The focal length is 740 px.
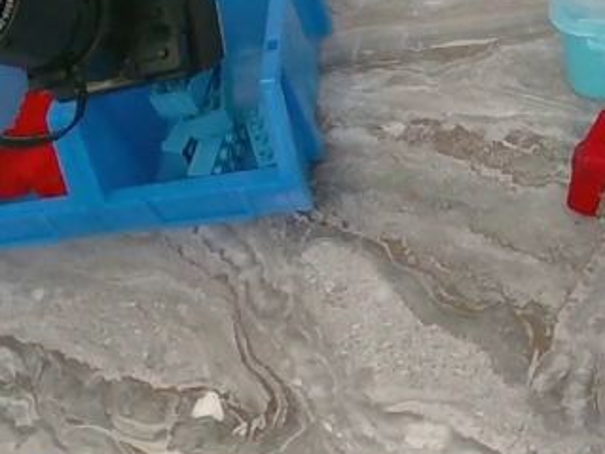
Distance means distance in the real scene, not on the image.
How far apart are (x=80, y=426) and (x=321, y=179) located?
0.232 metres

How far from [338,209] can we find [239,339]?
111mm

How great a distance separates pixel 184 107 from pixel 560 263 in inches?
10.84

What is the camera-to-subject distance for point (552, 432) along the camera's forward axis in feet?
1.292

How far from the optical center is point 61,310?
1.766 ft

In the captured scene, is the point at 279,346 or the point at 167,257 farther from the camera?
the point at 167,257

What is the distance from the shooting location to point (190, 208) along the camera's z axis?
50.3cm

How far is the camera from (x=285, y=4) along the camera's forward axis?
1.582 feet

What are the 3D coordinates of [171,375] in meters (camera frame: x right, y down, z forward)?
(-0.084, 0.094, 0.481)

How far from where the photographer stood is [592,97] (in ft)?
1.653

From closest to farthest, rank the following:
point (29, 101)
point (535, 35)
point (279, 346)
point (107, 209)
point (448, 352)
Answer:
1. point (448, 352)
2. point (279, 346)
3. point (107, 209)
4. point (535, 35)
5. point (29, 101)

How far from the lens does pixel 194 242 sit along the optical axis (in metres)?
0.539

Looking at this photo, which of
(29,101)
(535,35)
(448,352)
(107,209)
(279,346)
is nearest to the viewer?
(448,352)

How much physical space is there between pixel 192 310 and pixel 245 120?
5.97 inches

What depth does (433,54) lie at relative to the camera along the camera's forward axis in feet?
1.881

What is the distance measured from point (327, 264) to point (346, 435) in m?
0.114

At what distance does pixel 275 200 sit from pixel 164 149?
4.60 inches

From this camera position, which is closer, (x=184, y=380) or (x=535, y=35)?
(x=184, y=380)

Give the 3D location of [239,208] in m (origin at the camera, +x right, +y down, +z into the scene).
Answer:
(-0.042, -0.013, 0.498)

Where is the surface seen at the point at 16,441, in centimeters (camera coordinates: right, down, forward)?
(-18.8, 14.0, 48.7)

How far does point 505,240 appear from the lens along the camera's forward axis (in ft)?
1.522

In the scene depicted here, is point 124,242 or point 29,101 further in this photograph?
point 29,101

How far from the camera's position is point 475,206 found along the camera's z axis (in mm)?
485
